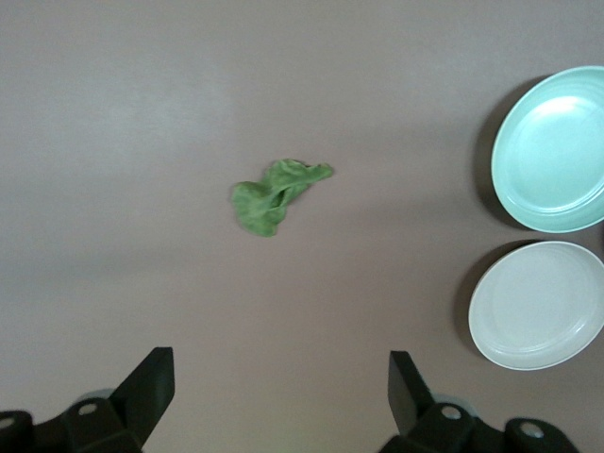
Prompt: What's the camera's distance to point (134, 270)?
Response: Somewhere near 19 in.

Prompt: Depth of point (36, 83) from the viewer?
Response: I'd say 17 in.

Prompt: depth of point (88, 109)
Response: About 17 in from the camera.

